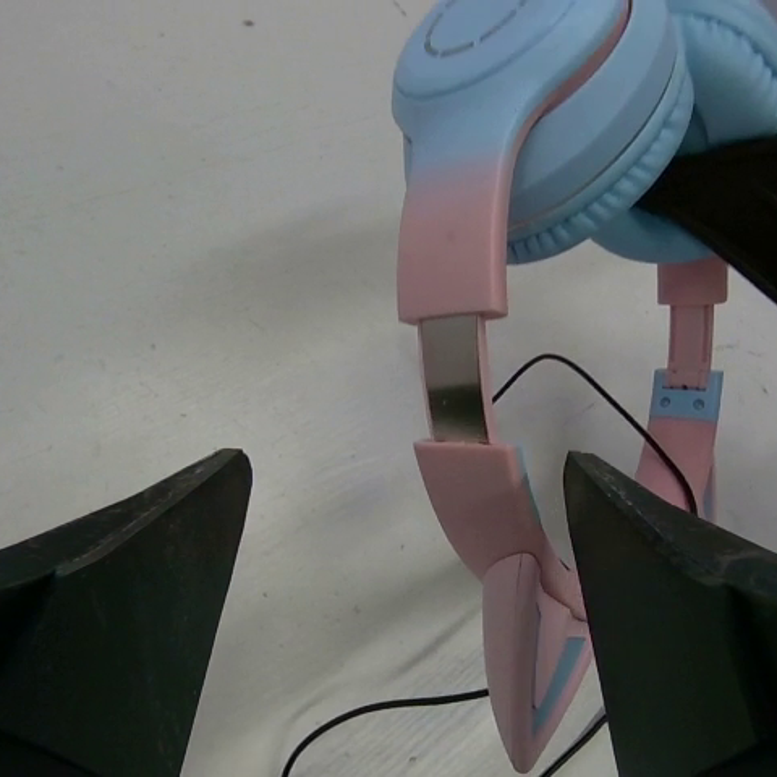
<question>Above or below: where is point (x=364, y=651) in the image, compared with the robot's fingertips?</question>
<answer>below</answer>
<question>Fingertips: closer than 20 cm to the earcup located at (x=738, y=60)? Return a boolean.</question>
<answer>true</answer>
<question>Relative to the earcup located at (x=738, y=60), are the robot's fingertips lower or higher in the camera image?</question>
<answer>lower</answer>
